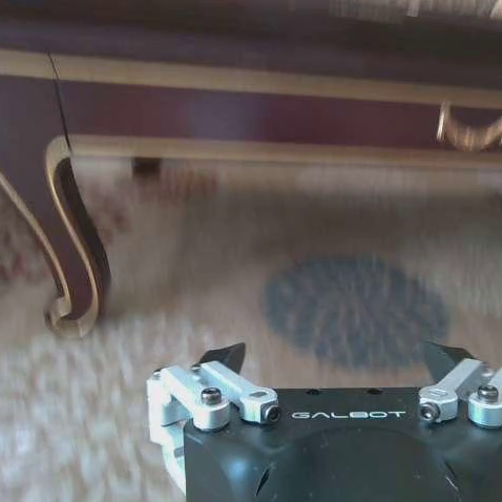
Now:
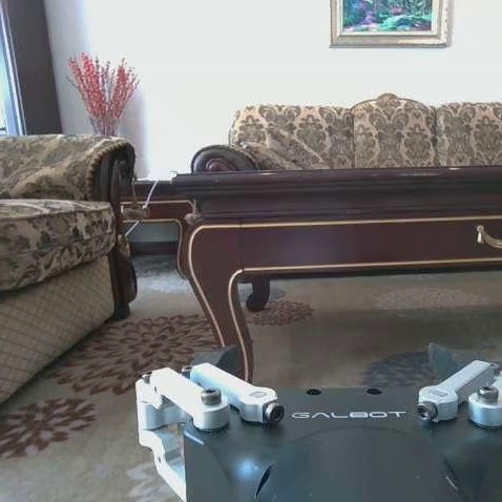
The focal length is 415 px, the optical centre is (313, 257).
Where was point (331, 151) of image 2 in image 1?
out of view
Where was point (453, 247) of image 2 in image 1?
[401, 140]
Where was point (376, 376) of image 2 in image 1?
[282, 290]
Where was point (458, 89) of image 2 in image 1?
out of view
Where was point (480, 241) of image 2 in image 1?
[440, 136]
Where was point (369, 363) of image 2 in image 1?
[277, 271]
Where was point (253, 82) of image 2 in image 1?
out of view
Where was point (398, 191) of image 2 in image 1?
[330, 41]
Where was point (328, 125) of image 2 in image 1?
out of view
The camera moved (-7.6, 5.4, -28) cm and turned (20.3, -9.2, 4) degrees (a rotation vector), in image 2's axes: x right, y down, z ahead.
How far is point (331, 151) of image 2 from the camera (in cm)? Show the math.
Match in image 1: out of view, so can't triangulate
Depth ≈ 252.6 cm
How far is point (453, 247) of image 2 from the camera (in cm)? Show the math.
Match in image 1: (401, 140)
Lens distortion: small
Corrected for the turn = (401, 140) rotated by (-20.3, 9.2, -4) degrees = (466, 280)
Disparity in y = 280 − 247 = 33 px
Pixels from centre = 280 − 257 = 23 px
Depth = (focal length × move down − pixels from centre × move ahead) / disparity = (415 × 5.4 − 23 × (-28)) / 33 = (2241 − (-644)) / 33 = 2885 / 33 = 87.4 cm
